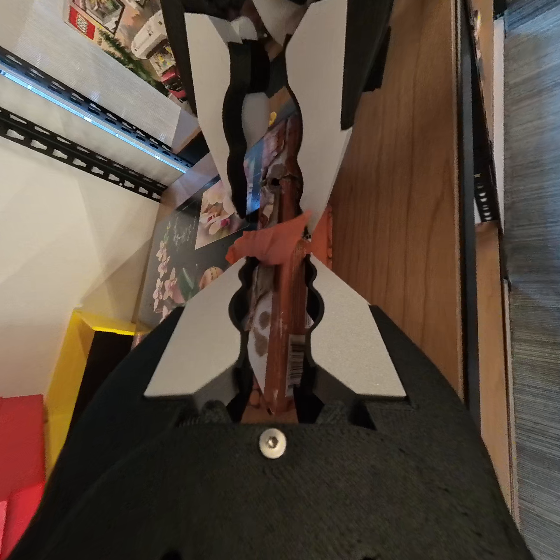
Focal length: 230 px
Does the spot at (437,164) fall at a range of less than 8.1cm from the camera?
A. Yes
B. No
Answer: B
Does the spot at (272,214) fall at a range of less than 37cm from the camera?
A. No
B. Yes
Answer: B
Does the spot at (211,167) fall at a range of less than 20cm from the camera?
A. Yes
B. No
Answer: B
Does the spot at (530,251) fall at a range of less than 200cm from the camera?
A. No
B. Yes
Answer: B
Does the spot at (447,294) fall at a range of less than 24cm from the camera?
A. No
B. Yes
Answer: B
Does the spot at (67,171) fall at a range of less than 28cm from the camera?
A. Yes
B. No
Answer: B
